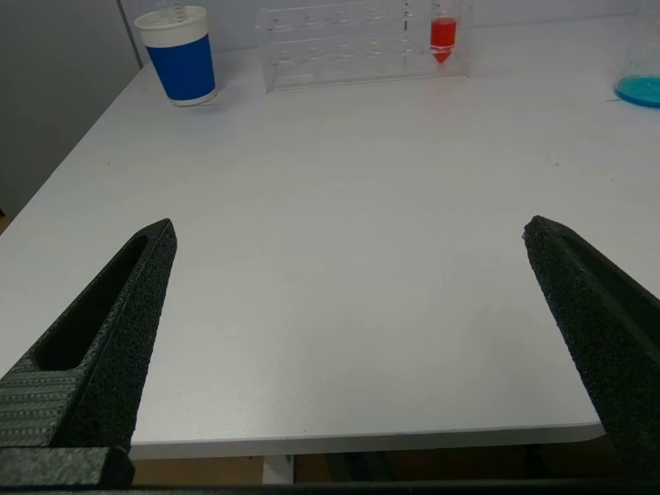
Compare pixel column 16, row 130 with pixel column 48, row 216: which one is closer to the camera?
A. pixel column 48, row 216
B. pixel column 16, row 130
A
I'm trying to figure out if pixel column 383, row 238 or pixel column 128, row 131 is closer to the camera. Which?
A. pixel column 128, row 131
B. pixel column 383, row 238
B
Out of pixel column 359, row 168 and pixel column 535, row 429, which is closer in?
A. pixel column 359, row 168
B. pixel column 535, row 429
B
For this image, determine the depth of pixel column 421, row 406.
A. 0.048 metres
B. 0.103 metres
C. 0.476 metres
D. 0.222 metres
D
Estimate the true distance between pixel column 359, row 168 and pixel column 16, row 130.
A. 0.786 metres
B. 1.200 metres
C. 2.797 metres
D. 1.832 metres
A
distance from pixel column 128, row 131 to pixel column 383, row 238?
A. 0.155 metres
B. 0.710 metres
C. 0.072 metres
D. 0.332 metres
D
